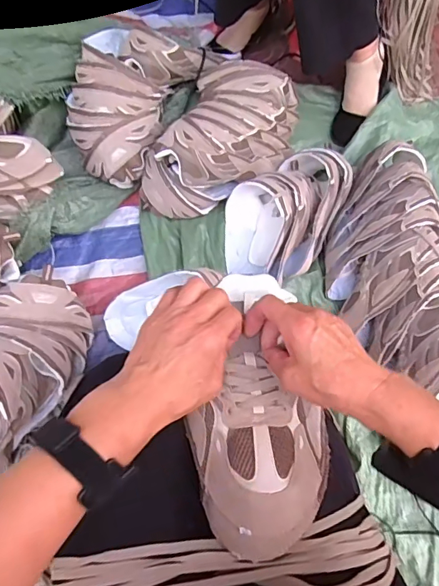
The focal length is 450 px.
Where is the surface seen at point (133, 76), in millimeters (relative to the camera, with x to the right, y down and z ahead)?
(-160, -403, 847)

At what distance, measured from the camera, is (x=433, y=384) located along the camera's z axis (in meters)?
0.718

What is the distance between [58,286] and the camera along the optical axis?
2.391 feet

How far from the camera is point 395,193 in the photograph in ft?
2.746

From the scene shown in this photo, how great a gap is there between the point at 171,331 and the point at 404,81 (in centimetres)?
90.6

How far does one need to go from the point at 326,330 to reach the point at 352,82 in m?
0.744

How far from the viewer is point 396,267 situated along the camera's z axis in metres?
0.788

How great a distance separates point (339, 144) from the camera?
988mm

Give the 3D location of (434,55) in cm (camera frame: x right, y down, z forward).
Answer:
(51.2, -56.6, 108.2)

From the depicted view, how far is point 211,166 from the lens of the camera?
801 mm

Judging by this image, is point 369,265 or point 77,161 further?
point 77,161

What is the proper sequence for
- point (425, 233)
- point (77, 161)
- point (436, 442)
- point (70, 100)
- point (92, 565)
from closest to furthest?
1. point (436, 442)
2. point (92, 565)
3. point (425, 233)
4. point (70, 100)
5. point (77, 161)

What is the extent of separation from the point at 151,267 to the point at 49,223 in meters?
0.200

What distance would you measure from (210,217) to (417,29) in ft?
1.814

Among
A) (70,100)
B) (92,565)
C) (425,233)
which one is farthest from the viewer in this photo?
(70,100)

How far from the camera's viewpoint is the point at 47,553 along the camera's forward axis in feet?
0.952

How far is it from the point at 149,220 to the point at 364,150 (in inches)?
18.54

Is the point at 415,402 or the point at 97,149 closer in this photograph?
the point at 415,402

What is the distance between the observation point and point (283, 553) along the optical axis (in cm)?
38.8

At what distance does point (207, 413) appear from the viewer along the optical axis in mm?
436

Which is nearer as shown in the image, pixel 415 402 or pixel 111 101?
pixel 415 402

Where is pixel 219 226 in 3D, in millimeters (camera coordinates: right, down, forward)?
(1, -135, 919)

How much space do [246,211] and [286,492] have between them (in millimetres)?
626
